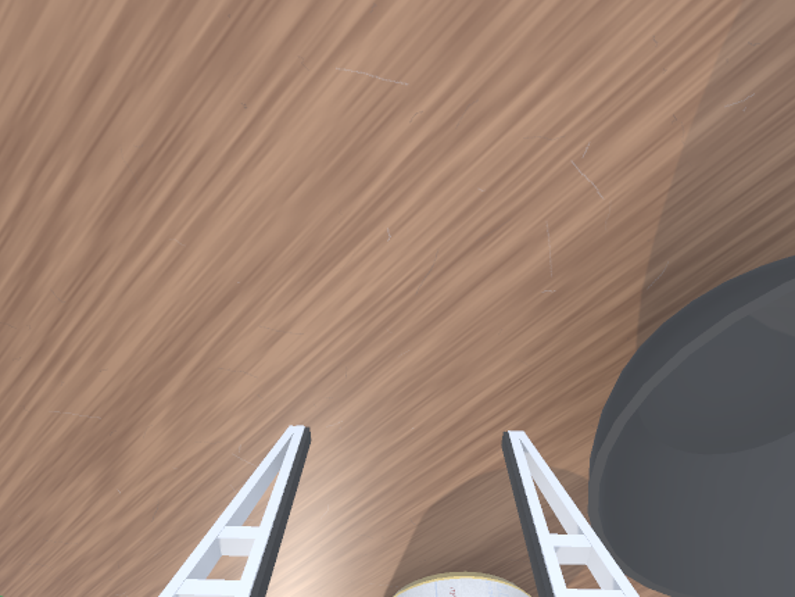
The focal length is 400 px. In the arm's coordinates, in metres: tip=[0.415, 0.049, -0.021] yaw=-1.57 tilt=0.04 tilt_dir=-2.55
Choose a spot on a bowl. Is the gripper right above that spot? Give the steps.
Bowl: pixel (736, 440)
Where the gripper would land: (405, 333)
Gap right in the picture ≈ 0.128 m
Gap up in the picture ≈ -0.046 m
Picture right, in the arm's axes = (cos(yaw), sin(yaw)) = (cos(-1.57), sin(-1.57)) = (0.001, -1.000)
Picture up, in the arm's axes = (-sin(yaw), cos(yaw)) = (1.000, 0.001)
Move = gap right * picture right + gap up * picture up = 0.128 * (0.001, -1.000) + (-0.046) * (1.000, 0.001) = (-0.046, -0.128) m
Goal = tip + move = (0.415, 0.049) + (-0.046, -0.128) = (0.369, -0.079) m
Distance to move = sqrt((-0.046)^2 + (-0.128)^2) = 0.136 m
Lined up (within 0.02 m)? 0.136 >= 0.02, so no
